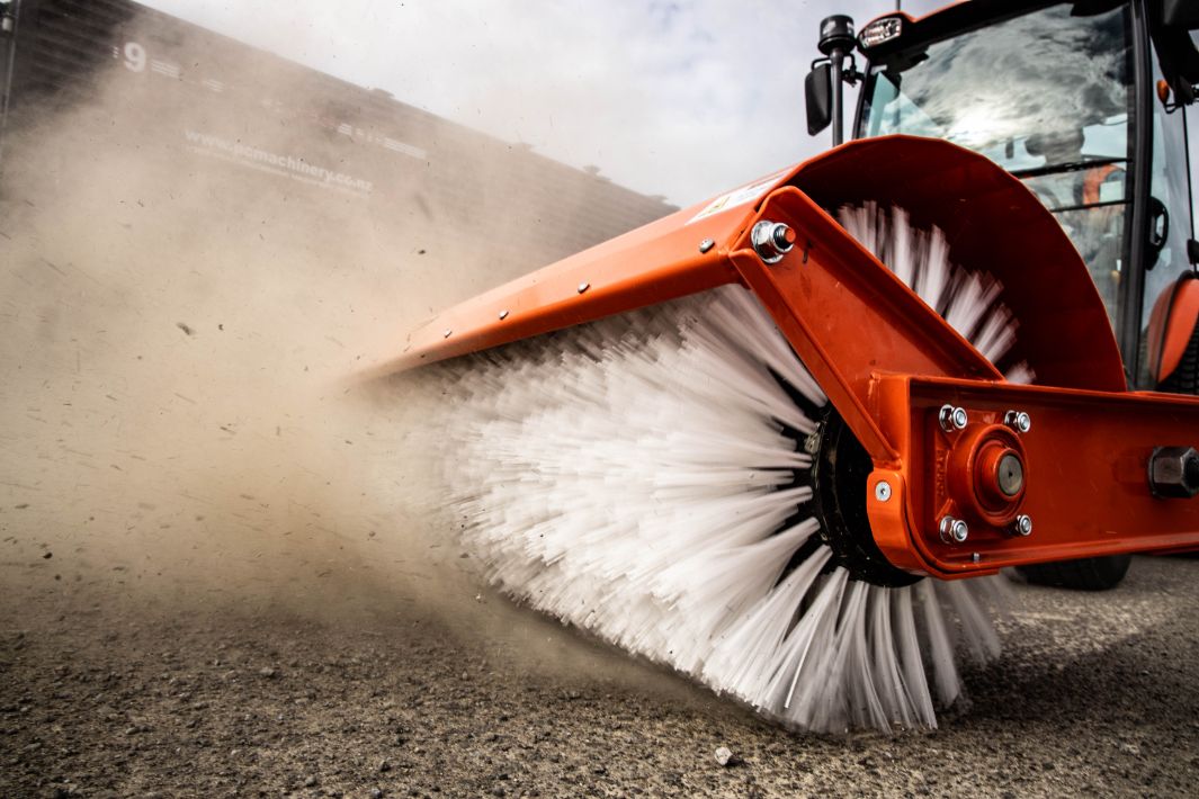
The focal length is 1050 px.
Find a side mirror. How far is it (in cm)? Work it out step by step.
Location: (819, 97)
Edge pixels: (816, 133), (820, 63)
Span in pixels = sqrt((820 - 816)^2 + (133 - 63)^2) = 70 px
Physical span: about 26.6 cm
Depth = focal length * physical span / span in pixels = 1050 * 26.6 / 70 = 399.0 cm
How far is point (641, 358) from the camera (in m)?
2.47
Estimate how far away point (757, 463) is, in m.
2.27
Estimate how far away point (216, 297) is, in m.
3.94
